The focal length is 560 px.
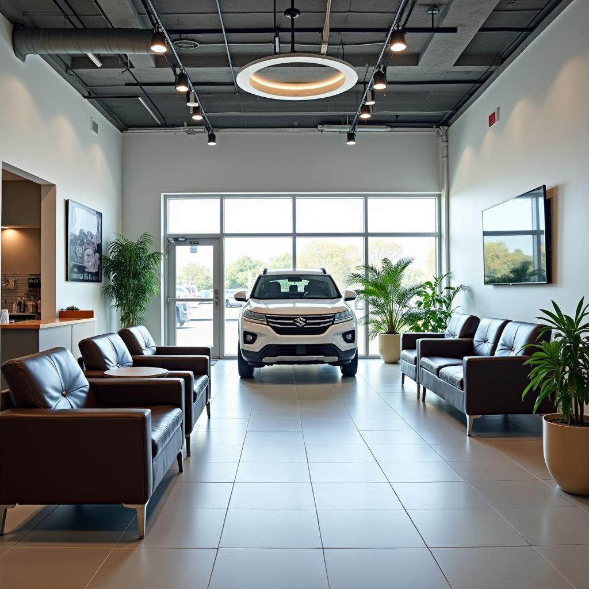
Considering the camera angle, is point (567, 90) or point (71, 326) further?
point (71, 326)

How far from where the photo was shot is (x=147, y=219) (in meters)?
9.96

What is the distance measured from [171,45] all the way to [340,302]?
3711 mm

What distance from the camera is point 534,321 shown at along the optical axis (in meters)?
6.02

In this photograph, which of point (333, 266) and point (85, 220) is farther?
point (333, 266)

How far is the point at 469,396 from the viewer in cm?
468

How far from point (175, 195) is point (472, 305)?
5.47m

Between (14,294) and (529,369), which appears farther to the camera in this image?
(14,294)

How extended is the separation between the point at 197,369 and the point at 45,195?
11.7ft

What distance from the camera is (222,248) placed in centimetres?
1011

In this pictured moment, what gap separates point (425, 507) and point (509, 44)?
5.81m

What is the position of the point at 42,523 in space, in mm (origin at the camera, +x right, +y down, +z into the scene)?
(-1294, 1178, 2889)

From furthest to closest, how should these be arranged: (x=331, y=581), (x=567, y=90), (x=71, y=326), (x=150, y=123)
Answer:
(x=150, y=123)
(x=71, y=326)
(x=567, y=90)
(x=331, y=581)

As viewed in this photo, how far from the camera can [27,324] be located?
17.9ft

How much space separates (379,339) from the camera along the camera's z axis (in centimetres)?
941

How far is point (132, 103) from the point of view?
8.72 m

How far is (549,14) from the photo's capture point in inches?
225

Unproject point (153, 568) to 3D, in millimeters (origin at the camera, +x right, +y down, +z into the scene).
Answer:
(-596, 1159, 2381)

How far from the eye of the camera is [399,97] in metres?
8.53

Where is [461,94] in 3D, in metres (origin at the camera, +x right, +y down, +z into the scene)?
(2.50, -3.00, 8.43)

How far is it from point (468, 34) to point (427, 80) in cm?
166

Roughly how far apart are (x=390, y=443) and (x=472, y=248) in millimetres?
4792

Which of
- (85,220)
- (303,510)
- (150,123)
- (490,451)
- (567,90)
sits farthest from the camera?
(150,123)
